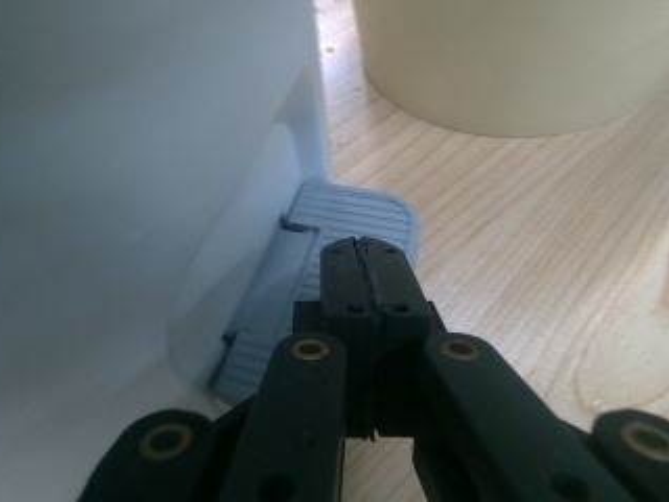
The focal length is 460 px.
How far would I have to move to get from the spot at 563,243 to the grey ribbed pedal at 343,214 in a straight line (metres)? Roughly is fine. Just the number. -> 0.08
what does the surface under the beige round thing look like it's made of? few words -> Light wood, or wood-look material
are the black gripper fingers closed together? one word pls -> Yes
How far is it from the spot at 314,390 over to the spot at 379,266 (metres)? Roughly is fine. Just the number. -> 0.04
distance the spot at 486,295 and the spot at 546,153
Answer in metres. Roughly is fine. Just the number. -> 0.07
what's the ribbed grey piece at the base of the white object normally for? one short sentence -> It's pressed with a foot to open a bin's lid.
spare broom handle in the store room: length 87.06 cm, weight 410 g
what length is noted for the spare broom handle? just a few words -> 87.06 cm
